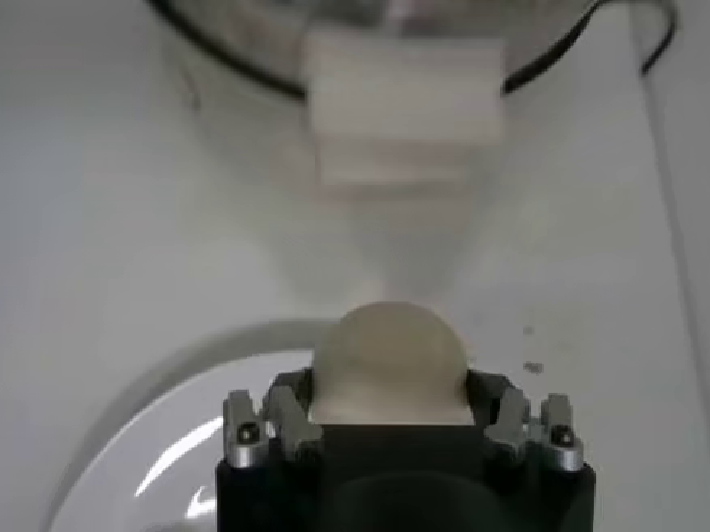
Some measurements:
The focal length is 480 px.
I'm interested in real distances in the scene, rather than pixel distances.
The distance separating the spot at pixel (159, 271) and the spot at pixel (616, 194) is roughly 37.5 cm.
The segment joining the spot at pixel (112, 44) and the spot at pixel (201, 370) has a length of 26.5 cm.
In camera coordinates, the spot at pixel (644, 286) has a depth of 38.8 cm.
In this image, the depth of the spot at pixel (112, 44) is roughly 38.1 cm.
